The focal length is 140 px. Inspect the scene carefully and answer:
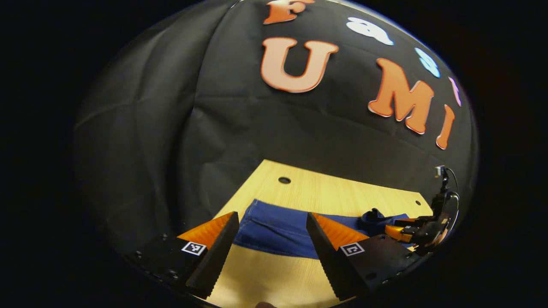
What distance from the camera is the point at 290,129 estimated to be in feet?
1.815

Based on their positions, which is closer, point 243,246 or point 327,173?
point 243,246

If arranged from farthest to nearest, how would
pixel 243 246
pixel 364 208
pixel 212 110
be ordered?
pixel 212 110, pixel 364 208, pixel 243 246

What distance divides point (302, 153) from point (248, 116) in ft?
0.982

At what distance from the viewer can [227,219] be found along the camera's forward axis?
0.402ft

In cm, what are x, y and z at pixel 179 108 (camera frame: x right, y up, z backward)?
(-39.0, 23.0, -43.0)

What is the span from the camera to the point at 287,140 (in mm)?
587

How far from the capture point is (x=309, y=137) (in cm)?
55.5

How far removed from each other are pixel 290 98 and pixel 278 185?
37.9 centimetres

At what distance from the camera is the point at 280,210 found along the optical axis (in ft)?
1.208

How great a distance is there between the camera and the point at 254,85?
469 mm

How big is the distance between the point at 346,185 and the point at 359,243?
568mm

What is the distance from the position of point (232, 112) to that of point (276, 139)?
0.763 ft

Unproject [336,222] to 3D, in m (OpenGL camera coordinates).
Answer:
(0.064, -0.076, -0.114)

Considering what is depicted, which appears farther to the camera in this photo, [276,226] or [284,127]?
[284,127]

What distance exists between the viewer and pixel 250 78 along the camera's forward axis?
1.486 ft

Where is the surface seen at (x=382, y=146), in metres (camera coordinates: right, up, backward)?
(0.489, 0.054, -0.470)

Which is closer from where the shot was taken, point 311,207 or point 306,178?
point 311,207

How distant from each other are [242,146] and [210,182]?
29.9cm

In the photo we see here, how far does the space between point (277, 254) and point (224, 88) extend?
0.657 metres

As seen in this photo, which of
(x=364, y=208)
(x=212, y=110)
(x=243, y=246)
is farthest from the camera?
(x=212, y=110)

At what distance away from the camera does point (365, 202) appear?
17.30 inches

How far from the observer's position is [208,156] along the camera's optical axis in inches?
25.54
